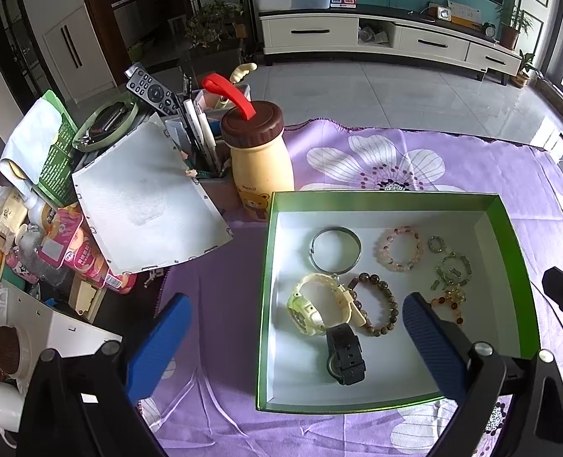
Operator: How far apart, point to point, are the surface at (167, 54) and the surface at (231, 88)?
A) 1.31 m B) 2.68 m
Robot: B)
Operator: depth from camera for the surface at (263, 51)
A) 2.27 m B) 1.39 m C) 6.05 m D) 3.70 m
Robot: B)
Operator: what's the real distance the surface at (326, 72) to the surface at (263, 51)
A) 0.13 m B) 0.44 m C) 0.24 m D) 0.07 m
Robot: B)
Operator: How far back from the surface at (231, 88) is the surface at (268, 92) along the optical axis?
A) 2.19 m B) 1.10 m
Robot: B)
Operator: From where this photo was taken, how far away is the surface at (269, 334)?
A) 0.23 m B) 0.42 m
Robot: A)
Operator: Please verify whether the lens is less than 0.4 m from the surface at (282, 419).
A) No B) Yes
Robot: B)
